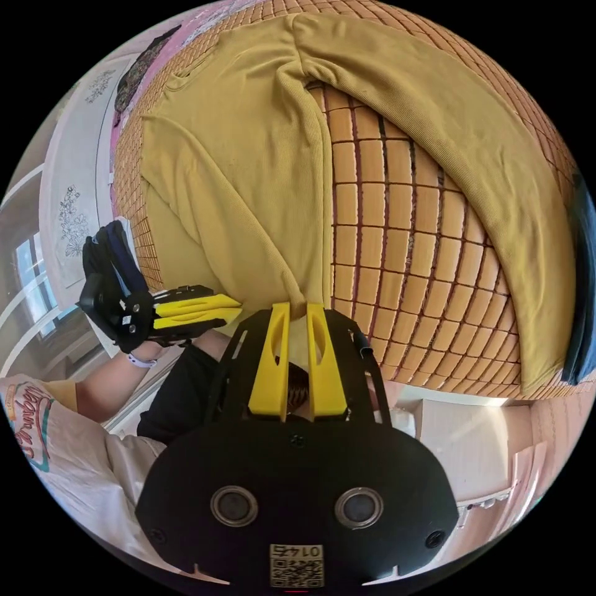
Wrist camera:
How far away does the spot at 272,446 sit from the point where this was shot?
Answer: The distance from the camera to the spot at 272,446 is 4 centimeters.
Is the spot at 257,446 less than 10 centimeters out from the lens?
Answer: yes
